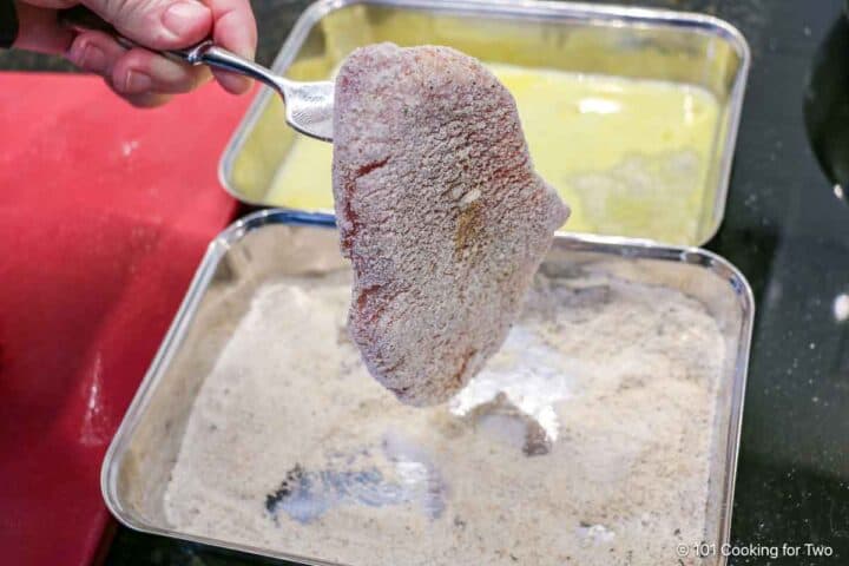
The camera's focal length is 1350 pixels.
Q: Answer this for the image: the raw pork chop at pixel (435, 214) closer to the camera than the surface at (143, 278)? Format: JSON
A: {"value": true}
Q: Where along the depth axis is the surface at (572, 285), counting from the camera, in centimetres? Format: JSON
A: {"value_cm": 62.8}
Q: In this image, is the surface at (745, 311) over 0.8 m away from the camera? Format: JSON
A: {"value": false}
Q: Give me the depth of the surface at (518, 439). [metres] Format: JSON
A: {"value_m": 0.585}
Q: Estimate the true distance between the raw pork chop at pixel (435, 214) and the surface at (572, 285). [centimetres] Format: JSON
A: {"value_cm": 15.5}
